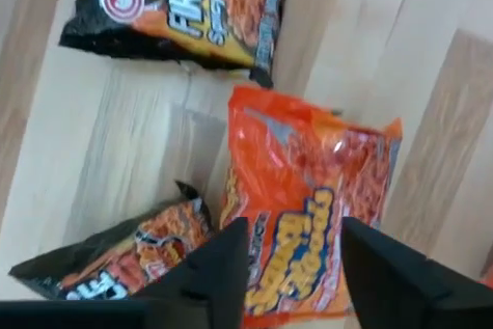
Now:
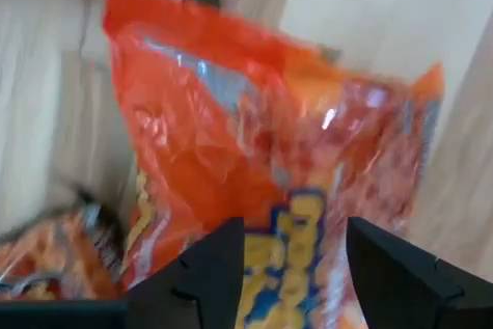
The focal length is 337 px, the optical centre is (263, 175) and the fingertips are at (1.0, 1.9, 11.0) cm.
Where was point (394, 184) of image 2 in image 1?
[372, 190]
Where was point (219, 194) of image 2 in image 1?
[277, 190]
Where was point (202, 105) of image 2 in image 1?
[270, 142]
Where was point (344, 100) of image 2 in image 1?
[344, 139]
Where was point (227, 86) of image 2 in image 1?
[282, 132]
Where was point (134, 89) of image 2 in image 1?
[237, 134]
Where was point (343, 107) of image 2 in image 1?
[344, 143]
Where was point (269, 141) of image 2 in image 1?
[304, 161]
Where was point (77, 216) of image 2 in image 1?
[189, 204]
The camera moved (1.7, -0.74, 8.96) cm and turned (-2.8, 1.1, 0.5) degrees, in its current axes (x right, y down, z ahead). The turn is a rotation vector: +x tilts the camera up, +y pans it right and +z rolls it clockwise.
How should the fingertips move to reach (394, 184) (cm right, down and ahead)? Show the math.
Match in image 1: (372, 190)
Lens distortion: small
Corrected for the turn = (372, 190) rotated by (2.8, -1.1, -0.5) degrees = (365, 173)
Disparity in x = 365 − 394 = -29 px
Pixels from centre = 365 − 263 = 102 px
Depth = (focal length × move right − pixels from centre × move ahead) ÷ disparity = (337 × 1.7 − 102 × 8.96) ÷ (-29) = (572.9 − 913.92) ÷ (-29) = -341.02 ÷ (-29) = 11.8 cm
Right of the camera = (x − centre x) × depth ÷ focal length = (394 − 263) × 11.8 ÷ 337 = 4.6 cm
Down from the camera = (y − centre y) × depth ÷ focal length = (184 − 175) × 11.8 ÷ 337 = 0.3 cm
From the fingertips = (right, down, depth) − fingertips = (4.6, 0.3, 11.8) − (1.0, 1.9, 11.0) = (3.6, -1.6, 0.8) cm
If I closed now, would that point be between the fingertips? maybe
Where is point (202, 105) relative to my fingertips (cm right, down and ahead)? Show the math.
Match in image 1: (270, 142)
Lens distortion: small
Corrected for the turn = (270, 142) rotated by (2.8, -1.1, -0.5) degrees = (263, 125)
Disparity in x = 263 − 202 = 61 px
Pixels from centre = 263 − 263 = 0 px
Depth = (focal length × move right − pixels from centre × move ahead) ÷ disparity = (337 × 1.7 − 0 × 8.96) ÷ 61 = (572.9 − 0) ÷ 61 = 572.9 ÷ 61 = 9.4 cm
Right of the camera = (x − centre x) × depth ÷ focal length = (202 − 263) × 9.4 ÷ 337 = -1.7 cm
Down from the camera = (y − centre y) × depth ÷ focal length = (105 − 175) × 9.4 ÷ 337 = -2.0 cm
From the fingertips = (right, down, depth) − fingertips = (-1.7, -2.0, 9.4) − (1.0, 1.9, 11.0) = (-2.7, -3.9, -1.6) cm
If I closed now, would that point be between the fingertips? no
